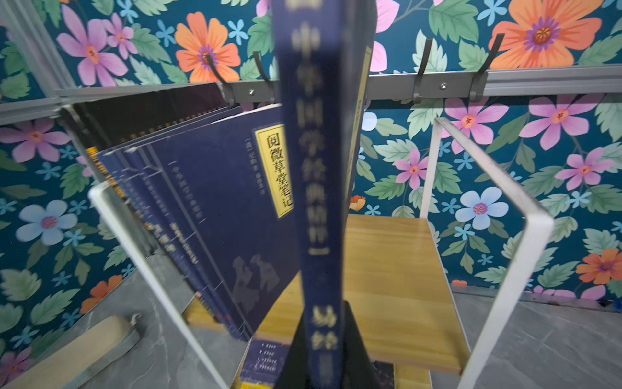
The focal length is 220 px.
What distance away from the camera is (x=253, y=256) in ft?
0.703

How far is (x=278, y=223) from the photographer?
234mm

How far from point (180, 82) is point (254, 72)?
6.02 inches

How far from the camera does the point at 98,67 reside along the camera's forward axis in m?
0.431

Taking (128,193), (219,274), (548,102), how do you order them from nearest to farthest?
1. (128,193)
2. (219,274)
3. (548,102)

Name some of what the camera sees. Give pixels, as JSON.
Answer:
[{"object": "thin navy blue paperback", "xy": [316, 169]}]

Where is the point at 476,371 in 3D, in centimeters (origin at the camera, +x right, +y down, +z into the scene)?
(12.3, 14.2, 17.9)

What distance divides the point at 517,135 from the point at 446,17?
0.211m

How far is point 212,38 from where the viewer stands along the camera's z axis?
1.205ft

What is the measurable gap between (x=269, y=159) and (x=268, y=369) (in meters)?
0.282

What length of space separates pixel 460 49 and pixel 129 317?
2.536 ft

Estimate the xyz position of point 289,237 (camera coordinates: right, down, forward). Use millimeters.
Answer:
(-41, 54, 251)

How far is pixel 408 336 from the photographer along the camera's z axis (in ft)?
0.685

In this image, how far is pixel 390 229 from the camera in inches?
13.20

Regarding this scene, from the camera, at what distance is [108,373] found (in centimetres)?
38.2

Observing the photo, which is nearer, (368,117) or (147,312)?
(368,117)

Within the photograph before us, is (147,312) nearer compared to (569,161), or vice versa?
(569,161)

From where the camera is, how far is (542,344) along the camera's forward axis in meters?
0.383
